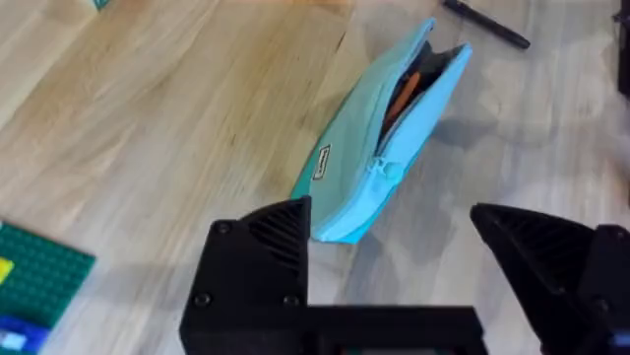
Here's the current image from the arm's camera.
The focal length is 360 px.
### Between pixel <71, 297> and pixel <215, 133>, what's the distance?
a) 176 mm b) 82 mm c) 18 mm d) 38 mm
a

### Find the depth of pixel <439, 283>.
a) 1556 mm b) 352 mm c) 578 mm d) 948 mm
b

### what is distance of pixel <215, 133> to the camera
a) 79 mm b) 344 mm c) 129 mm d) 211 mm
b

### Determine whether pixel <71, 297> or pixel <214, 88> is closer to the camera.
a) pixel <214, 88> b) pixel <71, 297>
b

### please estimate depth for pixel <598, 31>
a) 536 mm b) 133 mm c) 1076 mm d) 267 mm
a

